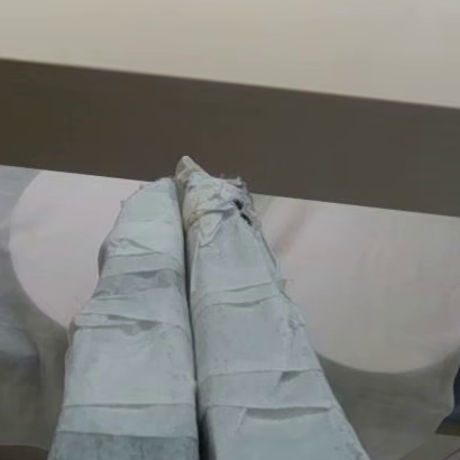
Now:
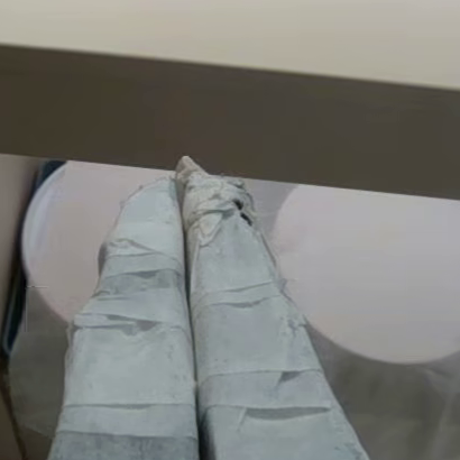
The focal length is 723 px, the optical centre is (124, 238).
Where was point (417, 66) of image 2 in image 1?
out of view
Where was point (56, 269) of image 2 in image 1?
out of view
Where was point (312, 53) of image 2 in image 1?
out of view
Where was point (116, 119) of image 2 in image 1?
out of view
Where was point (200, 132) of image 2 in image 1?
out of view
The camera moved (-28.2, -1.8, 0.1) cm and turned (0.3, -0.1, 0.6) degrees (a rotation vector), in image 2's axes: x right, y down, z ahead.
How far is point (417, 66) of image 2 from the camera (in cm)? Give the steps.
In image 1: out of view, so can't triangulate
Depth by eye ≈ 34.1 cm
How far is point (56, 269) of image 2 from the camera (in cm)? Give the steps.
In image 1: out of view, so can't triangulate
Depth by eye ≈ 75.9 cm
